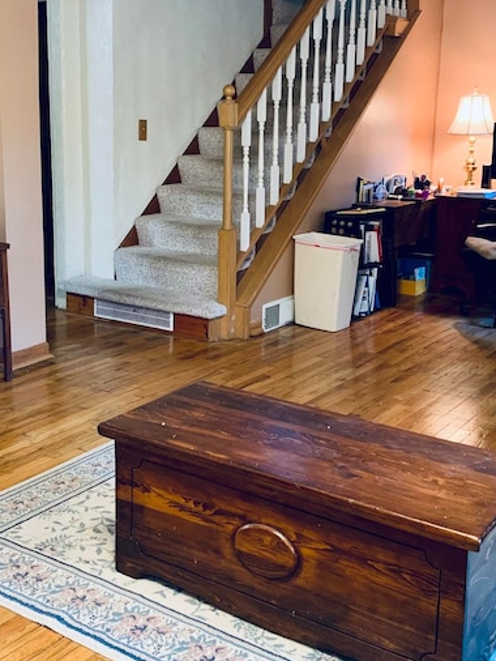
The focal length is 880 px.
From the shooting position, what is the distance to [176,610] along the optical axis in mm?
2422

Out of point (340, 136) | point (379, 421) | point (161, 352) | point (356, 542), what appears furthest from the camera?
point (340, 136)

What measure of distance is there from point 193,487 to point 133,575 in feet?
1.36

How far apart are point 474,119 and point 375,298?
1.67m

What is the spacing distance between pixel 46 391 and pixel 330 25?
3.12 meters

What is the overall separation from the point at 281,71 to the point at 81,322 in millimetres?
1960

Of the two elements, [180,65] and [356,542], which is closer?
[356,542]

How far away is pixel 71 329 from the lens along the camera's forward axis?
527cm

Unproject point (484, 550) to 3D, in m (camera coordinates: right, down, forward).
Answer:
(0.54, 0.50, 2.04)

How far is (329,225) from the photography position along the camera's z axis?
5.66 m

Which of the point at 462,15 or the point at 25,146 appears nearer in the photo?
the point at 25,146

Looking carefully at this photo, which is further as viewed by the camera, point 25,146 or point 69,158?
point 69,158

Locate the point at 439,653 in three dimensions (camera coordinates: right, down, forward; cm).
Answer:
(44, 74, 206)

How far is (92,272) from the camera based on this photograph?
575 cm

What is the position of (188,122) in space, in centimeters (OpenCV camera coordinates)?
(-41, -144, 603)

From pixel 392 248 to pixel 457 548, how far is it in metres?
4.19

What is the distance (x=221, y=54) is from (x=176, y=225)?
143 cm

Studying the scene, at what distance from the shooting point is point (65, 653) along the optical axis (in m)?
2.26

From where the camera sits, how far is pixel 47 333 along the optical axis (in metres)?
5.19

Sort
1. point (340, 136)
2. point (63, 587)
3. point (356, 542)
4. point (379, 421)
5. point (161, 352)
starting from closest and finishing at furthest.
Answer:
1. point (356, 542)
2. point (63, 587)
3. point (379, 421)
4. point (161, 352)
5. point (340, 136)

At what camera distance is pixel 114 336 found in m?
5.14

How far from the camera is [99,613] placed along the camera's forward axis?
242cm

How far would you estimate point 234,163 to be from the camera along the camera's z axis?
5901 millimetres
